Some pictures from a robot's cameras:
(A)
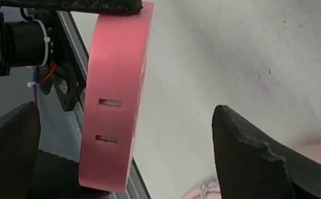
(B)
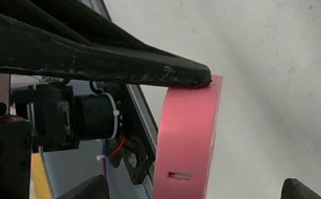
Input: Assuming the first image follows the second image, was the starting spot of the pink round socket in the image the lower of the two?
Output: yes
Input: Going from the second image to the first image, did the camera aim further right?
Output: yes
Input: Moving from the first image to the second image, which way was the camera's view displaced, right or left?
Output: left
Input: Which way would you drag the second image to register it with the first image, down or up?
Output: up
